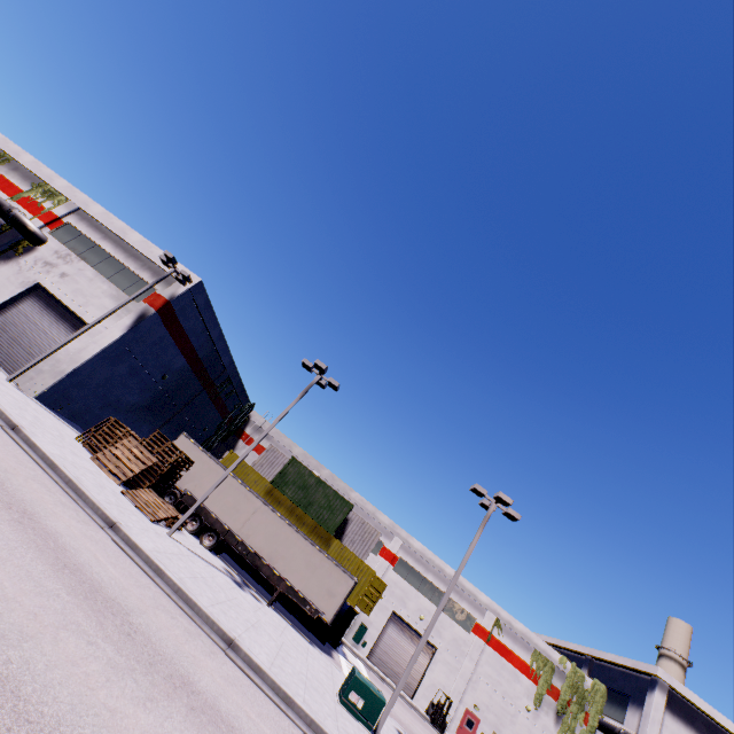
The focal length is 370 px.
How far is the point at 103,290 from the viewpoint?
899 inches

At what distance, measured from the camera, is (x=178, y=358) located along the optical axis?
2686 centimetres

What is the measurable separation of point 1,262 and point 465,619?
46.5 metres

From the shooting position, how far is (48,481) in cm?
1090

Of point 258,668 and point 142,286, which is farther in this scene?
point 142,286

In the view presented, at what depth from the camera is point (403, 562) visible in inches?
1465

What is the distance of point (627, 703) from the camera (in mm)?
36531

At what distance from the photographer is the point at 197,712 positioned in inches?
254

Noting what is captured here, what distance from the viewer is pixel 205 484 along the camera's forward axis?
953 inches

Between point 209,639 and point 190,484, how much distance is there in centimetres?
1613

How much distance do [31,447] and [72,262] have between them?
55.6 ft

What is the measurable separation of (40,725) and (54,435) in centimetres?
1469

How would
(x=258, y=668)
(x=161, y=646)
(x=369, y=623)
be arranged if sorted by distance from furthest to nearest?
(x=369, y=623), (x=258, y=668), (x=161, y=646)

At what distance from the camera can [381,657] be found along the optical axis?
1315 inches

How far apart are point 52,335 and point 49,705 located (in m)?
23.2

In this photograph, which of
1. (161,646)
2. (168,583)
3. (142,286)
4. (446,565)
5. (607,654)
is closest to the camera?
(161,646)

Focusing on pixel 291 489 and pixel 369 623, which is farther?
pixel 369 623

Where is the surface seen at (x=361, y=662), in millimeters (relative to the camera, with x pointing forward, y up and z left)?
(30625, -24644, 431)

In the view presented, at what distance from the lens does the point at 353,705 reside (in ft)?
42.0

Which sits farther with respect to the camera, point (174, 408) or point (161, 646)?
point (174, 408)

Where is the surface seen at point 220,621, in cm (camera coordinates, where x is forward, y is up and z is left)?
(1075, -744, 428)

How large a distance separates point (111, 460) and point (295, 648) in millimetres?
11636

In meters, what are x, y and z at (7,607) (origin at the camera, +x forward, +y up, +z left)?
(5.15, -3.37, 5.05)
